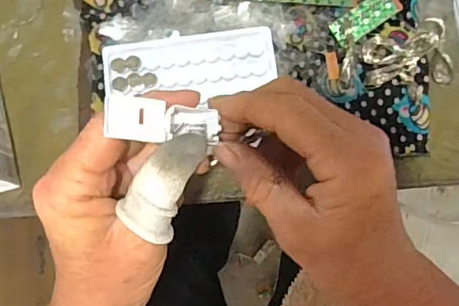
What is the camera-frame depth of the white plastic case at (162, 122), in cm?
23.0
